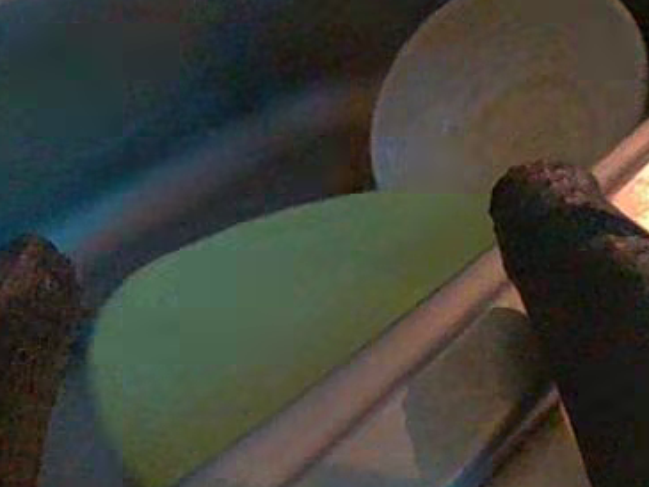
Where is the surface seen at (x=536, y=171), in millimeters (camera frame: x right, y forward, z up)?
(28, 102, 10)

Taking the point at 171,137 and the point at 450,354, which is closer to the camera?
the point at 450,354

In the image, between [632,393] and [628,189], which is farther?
[628,189]

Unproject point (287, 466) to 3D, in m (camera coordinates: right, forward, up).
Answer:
(-0.006, 0.104, -0.032)

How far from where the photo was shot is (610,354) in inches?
3.07

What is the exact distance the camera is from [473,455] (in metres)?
0.101

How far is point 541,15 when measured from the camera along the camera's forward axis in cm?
31.1

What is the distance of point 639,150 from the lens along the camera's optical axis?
15.3cm

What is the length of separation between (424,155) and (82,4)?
0.241m

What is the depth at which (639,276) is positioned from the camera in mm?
77

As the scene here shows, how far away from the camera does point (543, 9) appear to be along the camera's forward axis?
1.018 feet

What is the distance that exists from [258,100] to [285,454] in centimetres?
44.6

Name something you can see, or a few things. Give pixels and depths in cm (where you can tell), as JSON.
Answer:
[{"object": "light green plate", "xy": [262, 320]}, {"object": "pale cream plate", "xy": [514, 79], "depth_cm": 31.9}]

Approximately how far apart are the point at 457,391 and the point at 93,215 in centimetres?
40.5

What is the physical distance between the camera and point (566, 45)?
305 millimetres

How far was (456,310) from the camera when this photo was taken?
0.119m

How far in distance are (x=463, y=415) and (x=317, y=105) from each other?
1.488ft

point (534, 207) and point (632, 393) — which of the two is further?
point (534, 207)
